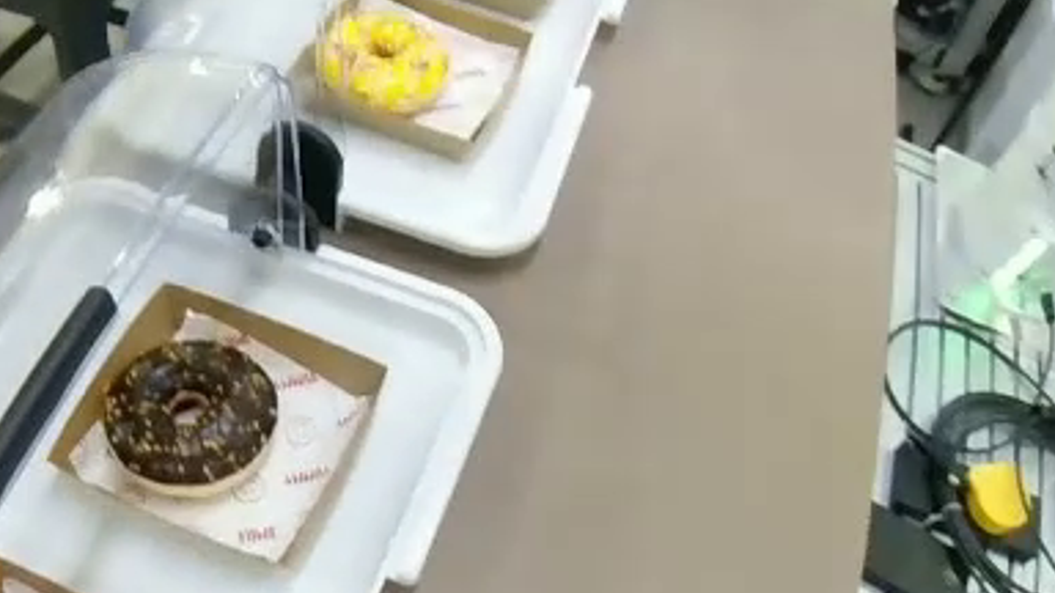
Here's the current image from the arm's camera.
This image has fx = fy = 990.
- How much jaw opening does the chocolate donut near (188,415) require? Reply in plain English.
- I'd put it at 92 mm.
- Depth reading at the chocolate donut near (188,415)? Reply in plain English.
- Around 523 mm.
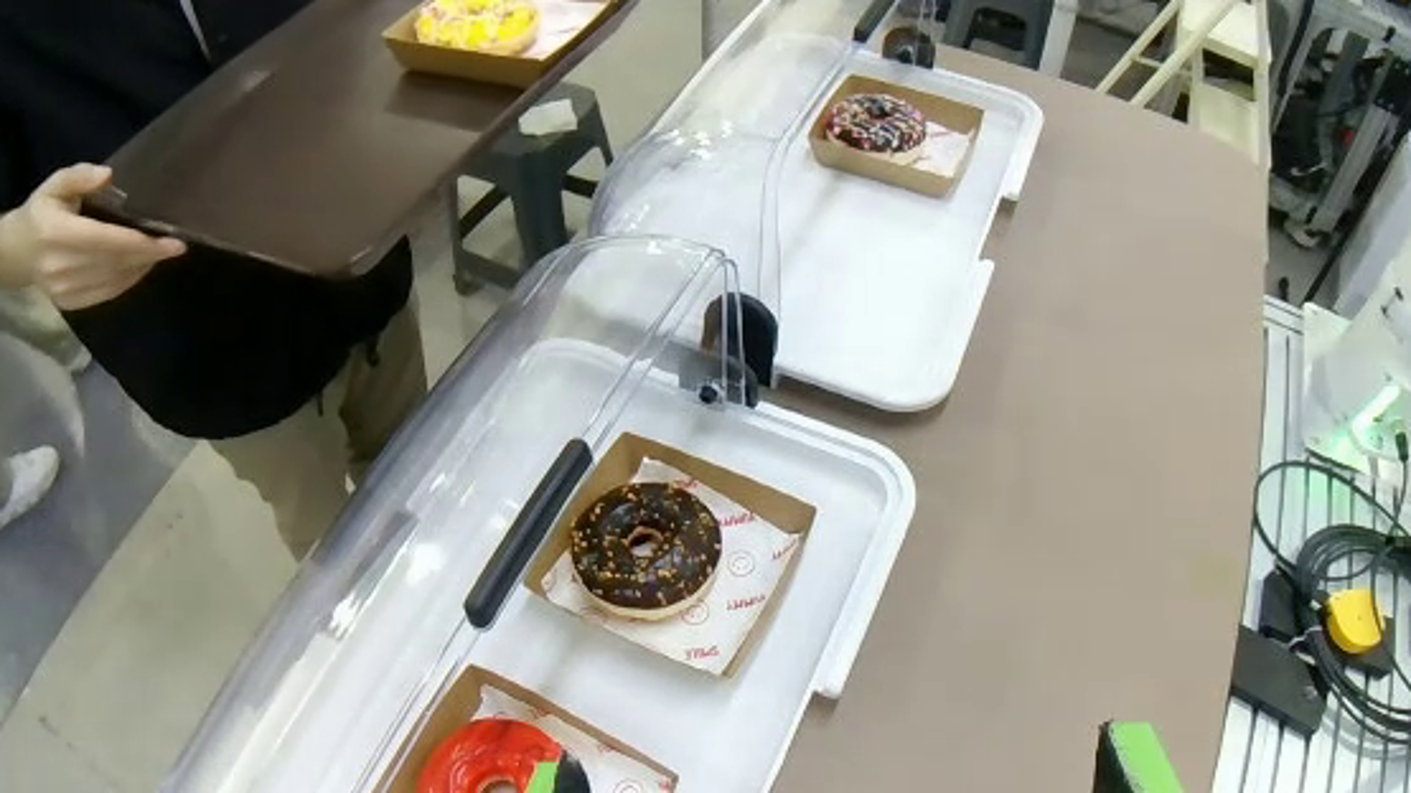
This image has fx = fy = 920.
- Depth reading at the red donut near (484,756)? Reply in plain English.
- Around 483 mm.
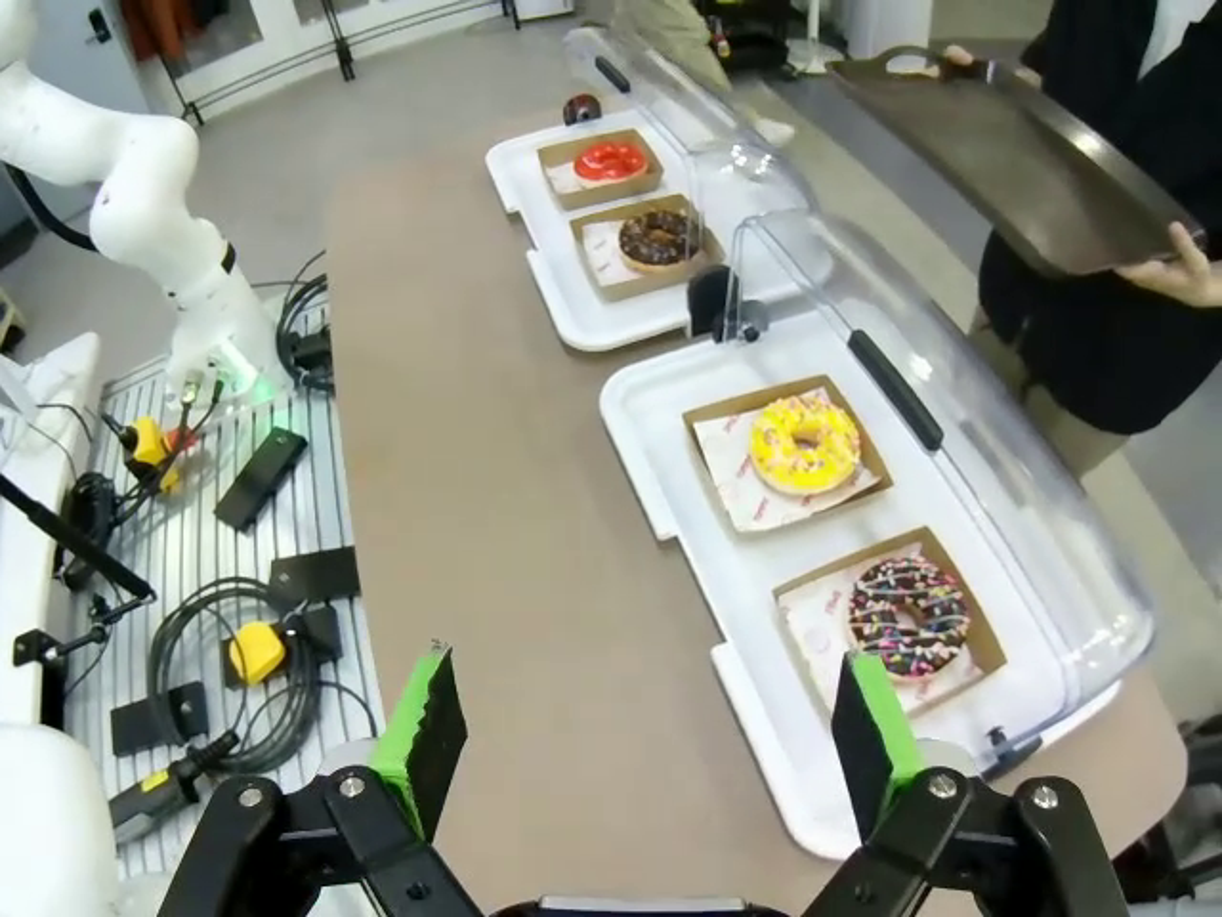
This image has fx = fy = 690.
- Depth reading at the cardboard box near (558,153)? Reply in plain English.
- Around 872 mm.
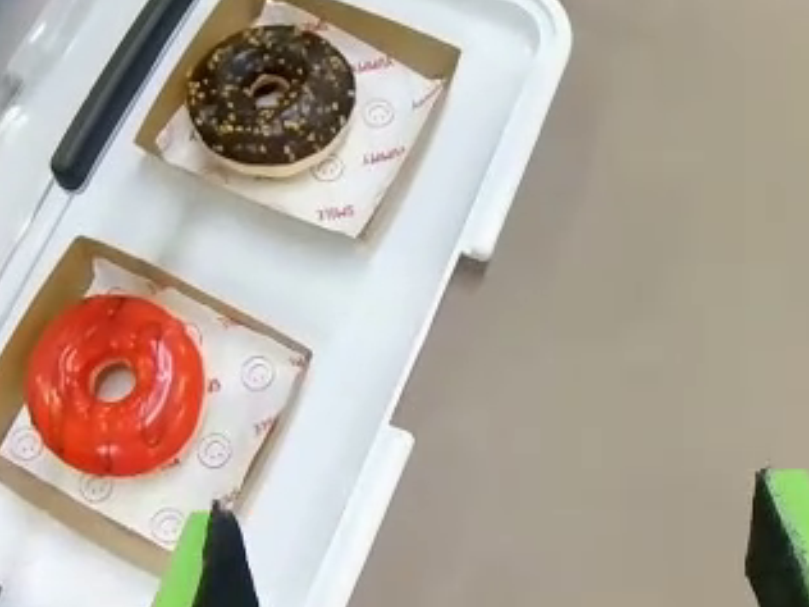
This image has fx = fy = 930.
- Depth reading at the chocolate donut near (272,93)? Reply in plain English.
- Around 505 mm.
